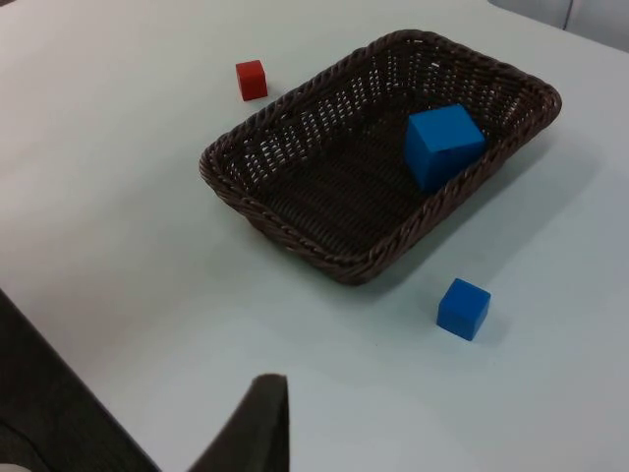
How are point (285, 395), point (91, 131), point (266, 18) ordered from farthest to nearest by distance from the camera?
point (266, 18) > point (91, 131) > point (285, 395)

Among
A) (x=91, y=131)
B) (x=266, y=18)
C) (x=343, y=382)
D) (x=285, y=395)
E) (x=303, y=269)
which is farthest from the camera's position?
(x=266, y=18)

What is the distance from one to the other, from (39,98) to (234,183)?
0.346 metres

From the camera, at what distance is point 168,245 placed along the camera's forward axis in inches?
21.03

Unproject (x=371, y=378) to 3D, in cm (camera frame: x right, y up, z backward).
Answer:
(4.2, -9.2, -43.8)

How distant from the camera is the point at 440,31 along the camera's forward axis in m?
0.755

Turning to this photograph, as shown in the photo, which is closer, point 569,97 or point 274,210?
point 274,210

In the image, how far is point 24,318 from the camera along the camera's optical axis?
489 mm

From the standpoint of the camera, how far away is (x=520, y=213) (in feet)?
1.777

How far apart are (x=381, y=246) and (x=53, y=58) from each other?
1.776ft

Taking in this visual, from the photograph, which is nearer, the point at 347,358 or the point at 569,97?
the point at 347,358

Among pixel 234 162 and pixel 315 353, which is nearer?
pixel 315 353

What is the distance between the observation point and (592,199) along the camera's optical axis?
1.804 feet

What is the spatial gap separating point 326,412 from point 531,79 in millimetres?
361

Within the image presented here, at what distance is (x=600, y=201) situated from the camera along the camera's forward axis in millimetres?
549

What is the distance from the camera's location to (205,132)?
0.641 m

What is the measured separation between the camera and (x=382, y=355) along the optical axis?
0.450 metres

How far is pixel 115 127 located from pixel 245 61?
0.180 meters

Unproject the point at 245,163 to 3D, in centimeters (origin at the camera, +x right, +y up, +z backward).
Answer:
(-6.1, 7.9, -53.2)

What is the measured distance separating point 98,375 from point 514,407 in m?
0.302

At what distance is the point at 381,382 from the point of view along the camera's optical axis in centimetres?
43.6

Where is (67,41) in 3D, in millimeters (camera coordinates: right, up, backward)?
(-316, 271, -774)

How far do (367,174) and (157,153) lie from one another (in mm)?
219
